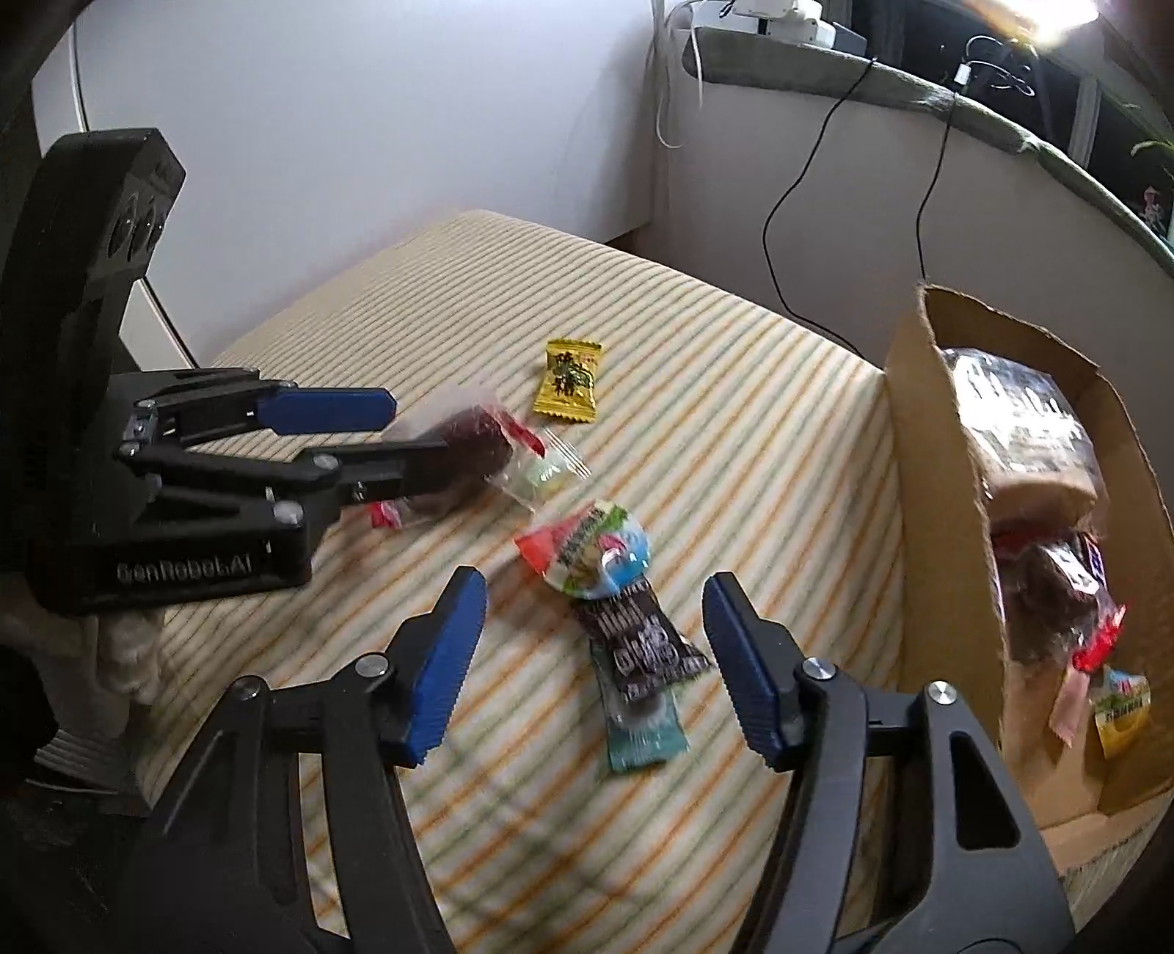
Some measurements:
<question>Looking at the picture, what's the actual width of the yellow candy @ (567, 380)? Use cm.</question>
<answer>2.6 centimetres</answer>
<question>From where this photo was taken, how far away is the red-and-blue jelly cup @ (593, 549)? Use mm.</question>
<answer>145 millimetres</answer>
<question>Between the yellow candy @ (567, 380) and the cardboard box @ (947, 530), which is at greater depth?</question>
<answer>the yellow candy</answer>
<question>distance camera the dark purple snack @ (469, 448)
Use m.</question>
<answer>0.165 metres</answer>
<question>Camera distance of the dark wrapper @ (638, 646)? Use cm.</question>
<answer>12.8 centimetres</answer>
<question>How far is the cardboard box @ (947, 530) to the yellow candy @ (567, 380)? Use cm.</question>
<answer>17.2 centimetres</answer>
